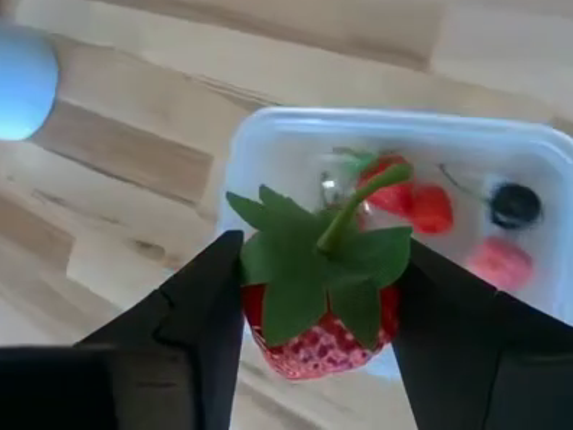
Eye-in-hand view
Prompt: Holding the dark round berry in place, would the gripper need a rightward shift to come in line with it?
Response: Yep.

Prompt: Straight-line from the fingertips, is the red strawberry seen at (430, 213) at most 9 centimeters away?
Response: Nope.

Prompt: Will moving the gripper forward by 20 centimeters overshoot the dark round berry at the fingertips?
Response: Yep.

